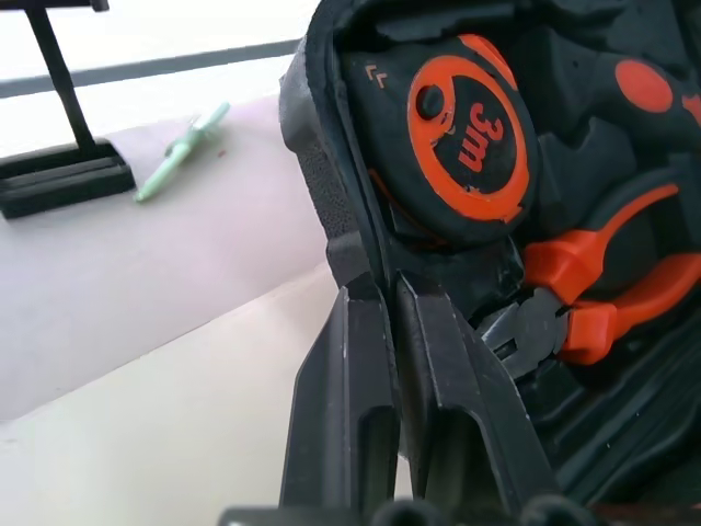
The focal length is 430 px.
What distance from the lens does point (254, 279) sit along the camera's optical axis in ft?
0.80

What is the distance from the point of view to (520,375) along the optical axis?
125 mm

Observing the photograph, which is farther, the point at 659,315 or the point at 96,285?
the point at 96,285

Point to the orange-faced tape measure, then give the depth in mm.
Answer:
[460,125], 110 mm

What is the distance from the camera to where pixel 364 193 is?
3.67 inches

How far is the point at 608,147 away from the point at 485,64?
55 millimetres

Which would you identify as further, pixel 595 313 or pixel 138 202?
pixel 138 202

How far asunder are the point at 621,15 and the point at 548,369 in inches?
5.20

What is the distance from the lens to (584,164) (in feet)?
0.45

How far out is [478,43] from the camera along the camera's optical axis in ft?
0.40

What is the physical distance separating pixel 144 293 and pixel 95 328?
0.101 ft

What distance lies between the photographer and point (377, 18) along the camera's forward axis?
0.10 meters

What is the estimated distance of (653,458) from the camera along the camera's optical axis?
139 millimetres

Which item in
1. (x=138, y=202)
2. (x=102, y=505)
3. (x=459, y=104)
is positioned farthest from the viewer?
(x=138, y=202)

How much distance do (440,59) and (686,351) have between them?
5.48 inches

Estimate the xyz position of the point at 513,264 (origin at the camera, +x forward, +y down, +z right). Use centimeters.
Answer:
(12.7, 0.0, 4.7)

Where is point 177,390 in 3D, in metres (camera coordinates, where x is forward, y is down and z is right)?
(0.180, 0.052, -0.072)

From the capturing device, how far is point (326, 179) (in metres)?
0.10
